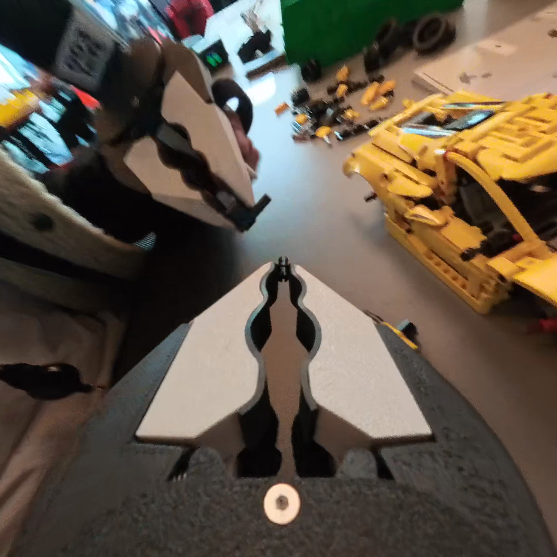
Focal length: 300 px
1. How far is the surface at (302,384) from where the picture was taken?
A. 2.9 in B. 1.6 in
A
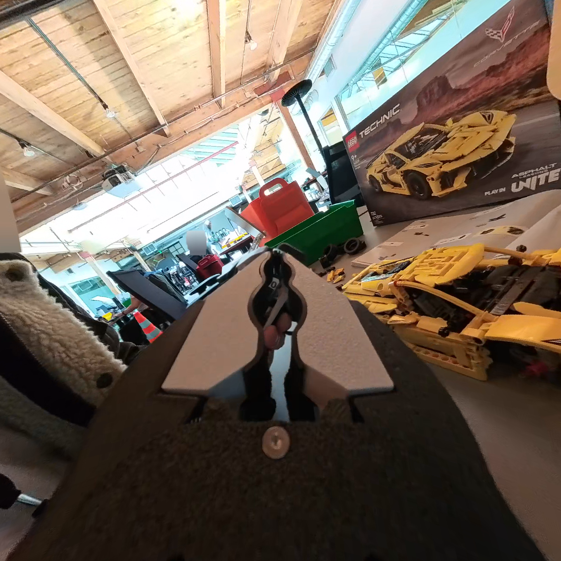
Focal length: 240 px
2. How far is the surface at (363,31) from where the picture was taken?
A. 154.4 in B. 94.4 in C. 35.3 in D. 57.7 in
A
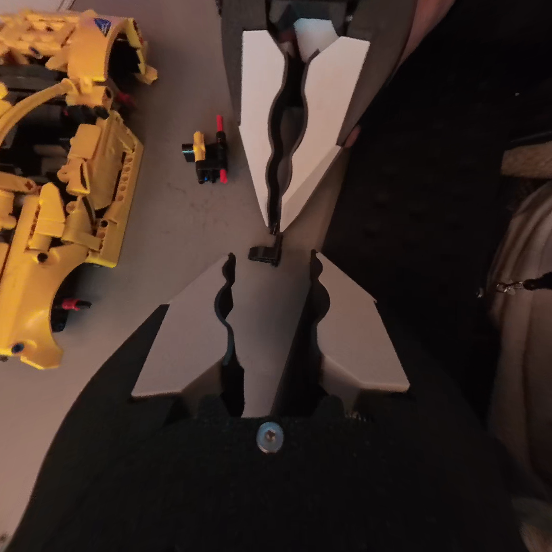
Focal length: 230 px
3. How far is the surface at (131,210) from where the picture was taken?
A. 16.9 in B. 26.2 in C. 7.1 in D. 10.9 in
C
